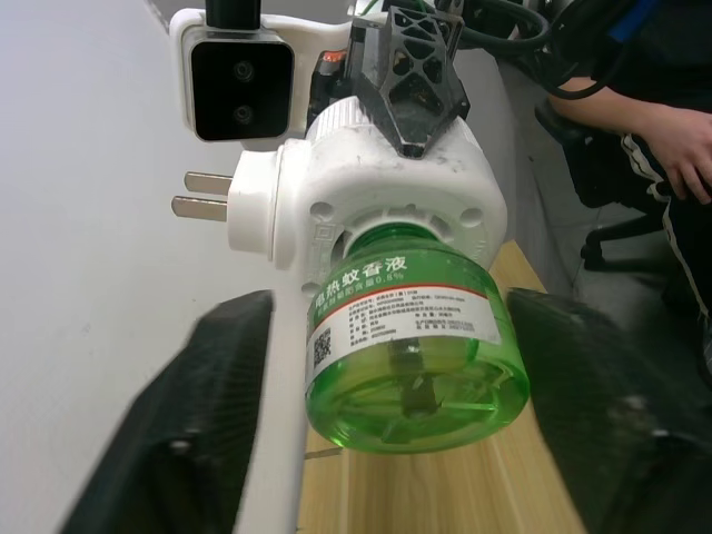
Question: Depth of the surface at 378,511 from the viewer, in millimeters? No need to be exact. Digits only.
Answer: 416

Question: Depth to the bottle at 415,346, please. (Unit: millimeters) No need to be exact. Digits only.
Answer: 76

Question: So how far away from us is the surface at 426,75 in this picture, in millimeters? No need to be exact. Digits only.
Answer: 112

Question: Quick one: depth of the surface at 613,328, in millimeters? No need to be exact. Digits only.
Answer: 73

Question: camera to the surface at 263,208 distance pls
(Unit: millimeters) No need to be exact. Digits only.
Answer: 113

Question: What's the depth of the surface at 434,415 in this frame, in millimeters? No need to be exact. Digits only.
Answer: 89

